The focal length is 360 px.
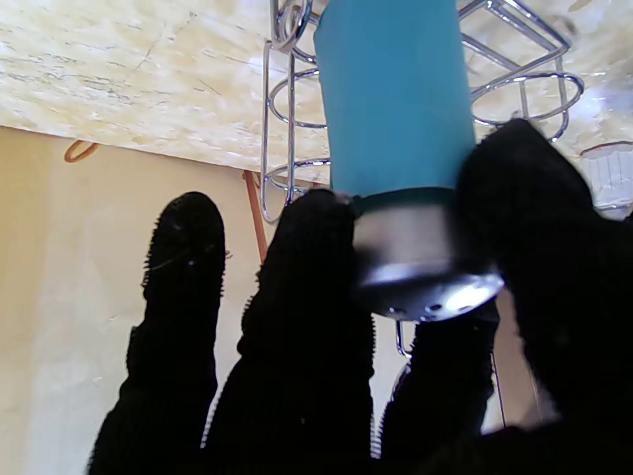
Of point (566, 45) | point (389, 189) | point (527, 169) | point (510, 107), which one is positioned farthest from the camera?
point (510, 107)

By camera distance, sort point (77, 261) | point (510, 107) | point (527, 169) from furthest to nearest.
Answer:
point (77, 261) → point (510, 107) → point (527, 169)

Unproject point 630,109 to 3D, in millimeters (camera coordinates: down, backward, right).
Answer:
(-97, -259, 237)

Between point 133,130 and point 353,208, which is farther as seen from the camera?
point 133,130

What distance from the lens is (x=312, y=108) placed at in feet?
0.875

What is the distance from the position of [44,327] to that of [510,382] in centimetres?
65.8

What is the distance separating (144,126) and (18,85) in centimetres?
8.0

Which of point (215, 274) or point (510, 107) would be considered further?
point (510, 107)

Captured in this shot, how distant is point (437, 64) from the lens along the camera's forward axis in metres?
0.103

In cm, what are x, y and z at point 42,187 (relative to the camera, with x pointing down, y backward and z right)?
(-4.0, -29.4, -21.8)

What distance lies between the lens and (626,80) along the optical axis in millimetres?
220

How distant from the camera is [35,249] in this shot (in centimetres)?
28.1

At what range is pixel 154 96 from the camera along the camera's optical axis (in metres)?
0.247

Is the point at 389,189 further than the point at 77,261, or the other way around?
the point at 77,261

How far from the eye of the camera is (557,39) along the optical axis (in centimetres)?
18.2

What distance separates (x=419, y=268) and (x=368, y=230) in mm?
17

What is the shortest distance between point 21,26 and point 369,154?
192 mm

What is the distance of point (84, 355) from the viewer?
286mm

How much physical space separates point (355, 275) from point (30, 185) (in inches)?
12.21

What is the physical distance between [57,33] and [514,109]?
0.290 meters

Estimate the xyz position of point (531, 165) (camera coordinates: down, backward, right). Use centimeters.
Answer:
(-1.4, -7.0, 4.3)

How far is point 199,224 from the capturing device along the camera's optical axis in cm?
9.8

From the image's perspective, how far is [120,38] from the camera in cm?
18.6
